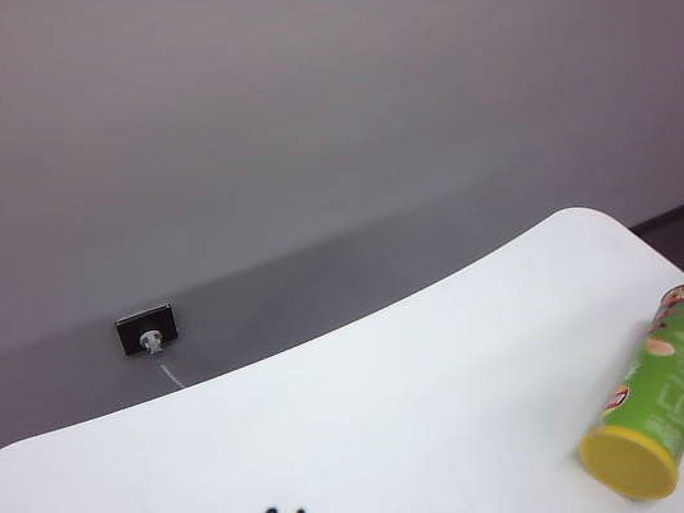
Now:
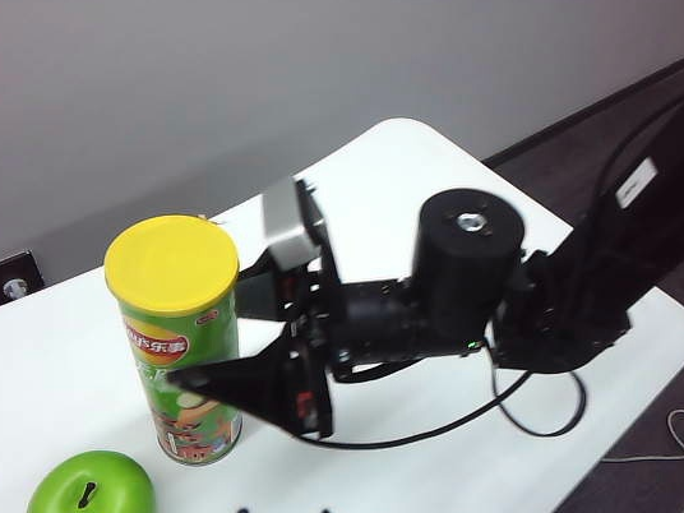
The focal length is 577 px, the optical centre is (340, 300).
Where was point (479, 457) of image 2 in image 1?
out of view
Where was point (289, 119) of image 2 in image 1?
[434, 185]
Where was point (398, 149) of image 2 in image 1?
[580, 244]
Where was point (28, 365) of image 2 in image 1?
[185, 470]
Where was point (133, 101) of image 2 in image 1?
[288, 166]
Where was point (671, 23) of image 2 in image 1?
out of view
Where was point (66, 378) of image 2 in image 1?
[223, 491]
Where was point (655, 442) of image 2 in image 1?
out of view
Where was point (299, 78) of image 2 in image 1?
[451, 145]
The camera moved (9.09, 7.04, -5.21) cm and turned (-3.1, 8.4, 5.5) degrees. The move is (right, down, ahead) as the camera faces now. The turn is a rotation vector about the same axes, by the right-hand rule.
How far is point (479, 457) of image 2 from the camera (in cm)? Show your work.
Match in image 1: out of view, so can't triangulate
Depth ≈ 48.6 cm
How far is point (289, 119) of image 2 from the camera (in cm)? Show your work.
Match in image 1: (434, 185)
Lens distortion: small
Corrected for the turn = (434, 185) rotated by (3.1, -8.4, -5.5) degrees = (336, 149)
Shift in x = 336 - 289 = 47 px
Pixels from centre = 336 - 340 = -4 px
Depth = (focal length × move right - pixels from centre × move ahead) / shift = (577 × 9.09 - (-4) × (-5.21)) / 47 = (5244.93 - 20.84) / 47 = 5224.09 / 47 = 111.2 cm
